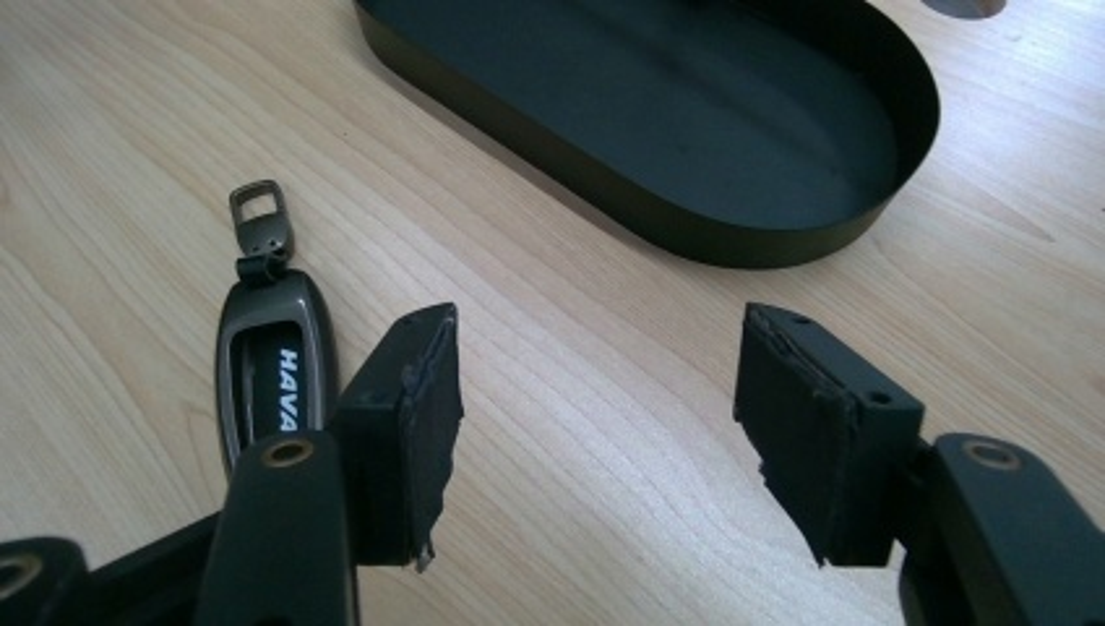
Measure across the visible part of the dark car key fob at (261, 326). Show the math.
Real size ≈ 3.8 cm
Endpoints: (220, 326), (329, 326)
Apparent size = 329 - 220 = 109 px
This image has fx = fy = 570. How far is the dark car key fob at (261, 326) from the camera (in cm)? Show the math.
Distance from the camera = focal length × real size / apparent size = 570 × 3.8 / 109 = 19.9 cm
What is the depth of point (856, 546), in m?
0.072
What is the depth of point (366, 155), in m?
0.258
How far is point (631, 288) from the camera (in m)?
0.228
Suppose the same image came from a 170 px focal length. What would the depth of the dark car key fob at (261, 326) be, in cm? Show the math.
Distance from the camera = focal length × real size / apparent size = 170 × 3.8 / 109 = 5.9 cm
